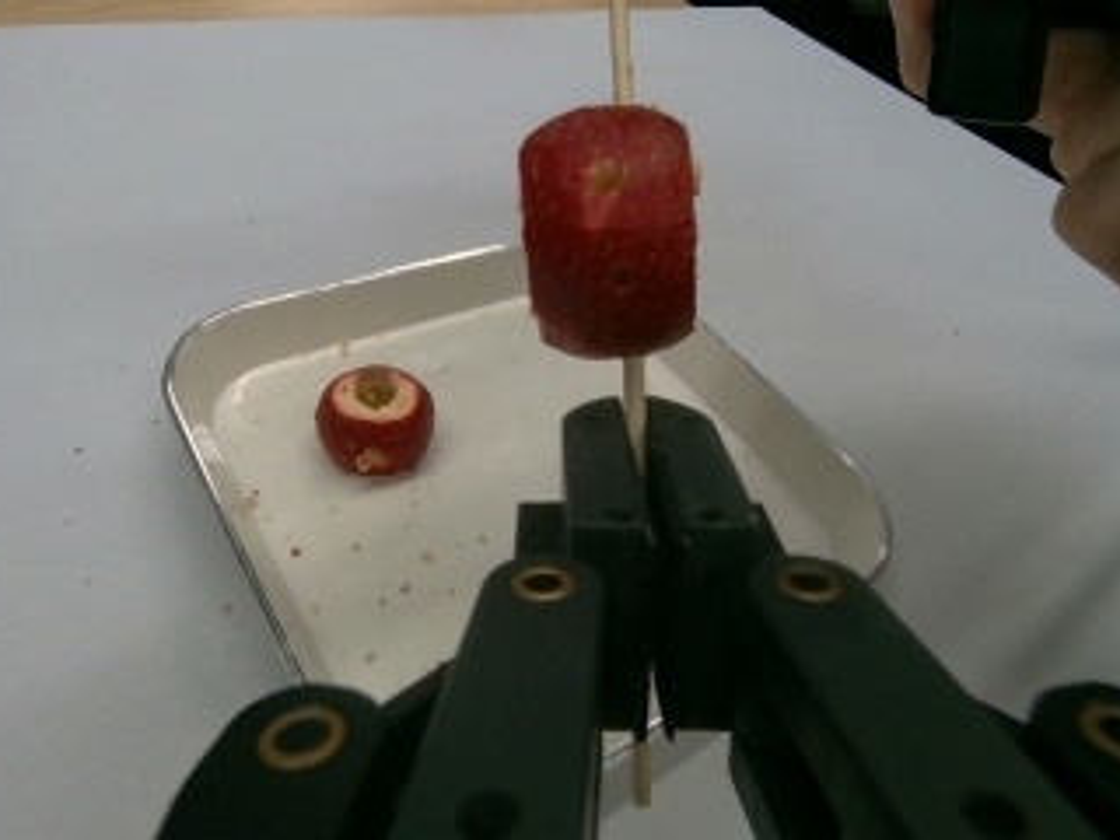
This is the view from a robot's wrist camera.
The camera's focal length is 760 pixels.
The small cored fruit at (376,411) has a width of 3 cm.
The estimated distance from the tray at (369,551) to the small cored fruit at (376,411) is 3 cm.
